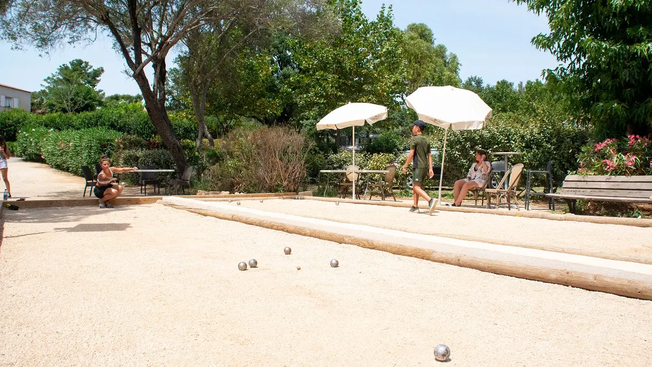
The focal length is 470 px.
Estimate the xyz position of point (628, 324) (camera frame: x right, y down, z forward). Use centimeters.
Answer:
(201, 94, 313)

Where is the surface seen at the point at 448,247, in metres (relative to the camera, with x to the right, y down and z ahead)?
(1.23, 0.64, 4.74)

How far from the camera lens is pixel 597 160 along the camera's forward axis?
925 cm

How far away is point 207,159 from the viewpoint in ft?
53.4

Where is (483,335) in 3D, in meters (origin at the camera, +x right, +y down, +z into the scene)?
(0.98, 0.95, 2.94)

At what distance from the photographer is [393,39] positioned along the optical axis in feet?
75.8

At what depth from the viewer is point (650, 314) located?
331 cm

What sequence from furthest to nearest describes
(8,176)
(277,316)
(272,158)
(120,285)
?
1. (8,176)
2. (272,158)
3. (120,285)
4. (277,316)

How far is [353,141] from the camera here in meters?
12.0

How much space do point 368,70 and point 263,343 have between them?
19.4 m

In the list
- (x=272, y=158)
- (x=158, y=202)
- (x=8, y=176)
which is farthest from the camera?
(x=8, y=176)

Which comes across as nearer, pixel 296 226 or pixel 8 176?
pixel 296 226

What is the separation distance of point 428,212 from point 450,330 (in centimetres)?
615

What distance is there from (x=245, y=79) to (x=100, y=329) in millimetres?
22085

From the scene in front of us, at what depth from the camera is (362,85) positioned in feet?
70.3

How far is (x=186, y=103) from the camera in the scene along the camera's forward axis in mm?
27969

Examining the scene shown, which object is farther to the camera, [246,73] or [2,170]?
[246,73]

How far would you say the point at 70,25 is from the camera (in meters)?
13.9

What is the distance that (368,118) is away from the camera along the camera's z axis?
11297 mm

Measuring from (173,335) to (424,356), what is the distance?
4.98 feet

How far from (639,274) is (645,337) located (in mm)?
853

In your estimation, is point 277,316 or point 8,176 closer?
point 277,316

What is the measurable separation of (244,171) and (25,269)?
8502 mm
